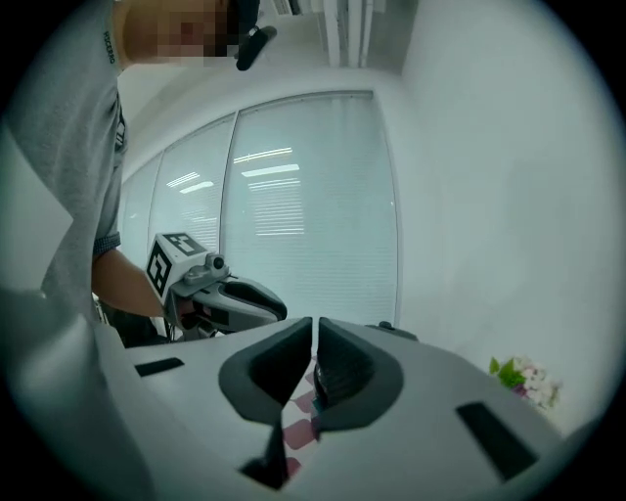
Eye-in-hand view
I'm wondering how far the spot at (251,294) is from the spot at (193,252). Answer in mm. Digits only.
101
How far off is the spot at (427,244) from whoever took this picture (mm)? Digits only.
676
What is the true 3D distance from the spot at (275,249) to the spot at (433,191) (mm)? Digits only.
948
Tell me the distance from the viewpoint to the spot at (433,191). Answer in mm. Digits only.
664
Camera-to-spot at (275,249) range (mm)? Digits only.
805
